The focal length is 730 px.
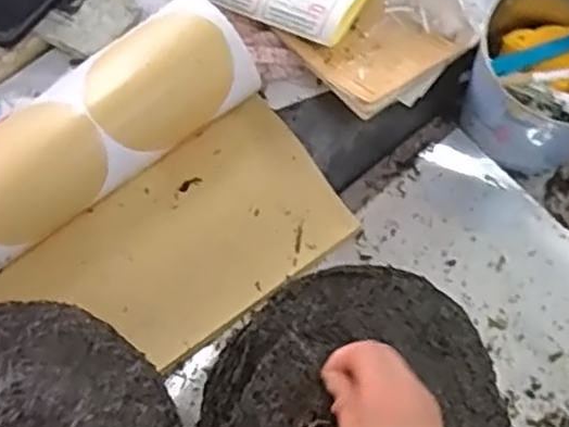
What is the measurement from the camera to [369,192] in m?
0.719

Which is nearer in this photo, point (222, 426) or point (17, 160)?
point (222, 426)

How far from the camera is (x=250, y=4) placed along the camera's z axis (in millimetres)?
675

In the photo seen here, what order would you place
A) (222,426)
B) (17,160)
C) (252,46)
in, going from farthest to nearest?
(252,46) → (17,160) → (222,426)

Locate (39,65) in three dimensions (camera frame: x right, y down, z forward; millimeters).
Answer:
(-233, -140, 676)

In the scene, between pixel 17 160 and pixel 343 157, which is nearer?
pixel 17 160

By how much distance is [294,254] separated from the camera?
2.190 ft

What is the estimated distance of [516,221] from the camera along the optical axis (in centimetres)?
71.3

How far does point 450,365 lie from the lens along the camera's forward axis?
0.547 metres

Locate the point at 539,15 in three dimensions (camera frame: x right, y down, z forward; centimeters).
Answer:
(23.5, -18.4, 69.8)

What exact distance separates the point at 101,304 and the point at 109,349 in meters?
0.158

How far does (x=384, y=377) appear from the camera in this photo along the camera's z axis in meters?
0.487

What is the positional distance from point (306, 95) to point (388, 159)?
0.105 m

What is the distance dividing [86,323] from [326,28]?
0.339 metres

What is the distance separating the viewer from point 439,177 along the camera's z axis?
0.723 meters

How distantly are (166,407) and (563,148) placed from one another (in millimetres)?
459

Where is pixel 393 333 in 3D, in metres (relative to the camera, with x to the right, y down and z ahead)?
(0.081, 0.090, 0.556)

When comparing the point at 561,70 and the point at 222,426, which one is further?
the point at 561,70

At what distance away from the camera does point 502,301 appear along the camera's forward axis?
683mm

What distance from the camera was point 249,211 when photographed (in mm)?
673

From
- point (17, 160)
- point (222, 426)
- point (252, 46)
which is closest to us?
point (222, 426)

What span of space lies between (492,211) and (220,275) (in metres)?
0.269

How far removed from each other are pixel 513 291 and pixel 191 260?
0.296 meters
